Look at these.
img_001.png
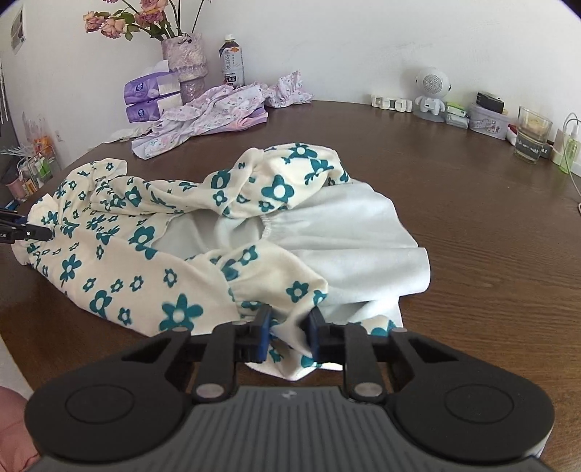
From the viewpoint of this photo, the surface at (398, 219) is 24 centimeters away.
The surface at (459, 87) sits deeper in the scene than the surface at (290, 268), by 34 centimeters.
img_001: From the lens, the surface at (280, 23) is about 54 centimeters away.
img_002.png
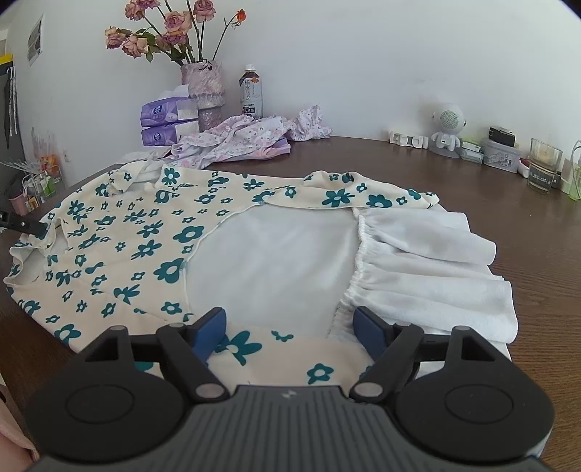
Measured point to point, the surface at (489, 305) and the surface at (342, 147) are 49 centimeters apart.
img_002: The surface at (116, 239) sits 25 centimeters from the camera.
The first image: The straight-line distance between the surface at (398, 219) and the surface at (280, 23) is 66 centimeters.
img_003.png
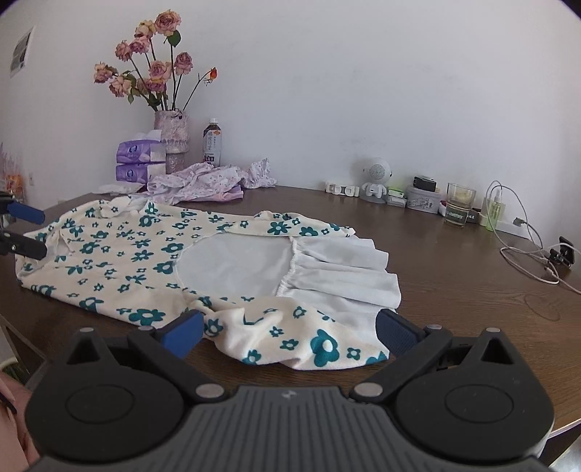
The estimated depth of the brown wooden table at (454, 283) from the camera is 33 centimeters.
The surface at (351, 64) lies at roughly 70 centimeters from the camera.
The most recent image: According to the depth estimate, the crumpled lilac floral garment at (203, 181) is 68 centimeters from the camera.
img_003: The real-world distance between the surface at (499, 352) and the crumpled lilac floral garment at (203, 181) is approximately 71 centimeters.
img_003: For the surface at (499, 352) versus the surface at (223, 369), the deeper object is the surface at (223, 369).
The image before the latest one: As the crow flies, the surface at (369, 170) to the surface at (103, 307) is 41 centimeters.
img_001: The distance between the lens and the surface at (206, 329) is 15 centimeters.
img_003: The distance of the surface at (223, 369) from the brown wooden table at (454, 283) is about 32 centimeters.
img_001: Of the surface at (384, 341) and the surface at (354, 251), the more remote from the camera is the surface at (354, 251).
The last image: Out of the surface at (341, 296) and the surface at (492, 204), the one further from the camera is the surface at (492, 204).
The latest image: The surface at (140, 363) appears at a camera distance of 7 centimeters.
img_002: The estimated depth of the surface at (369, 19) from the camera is 49 centimeters.
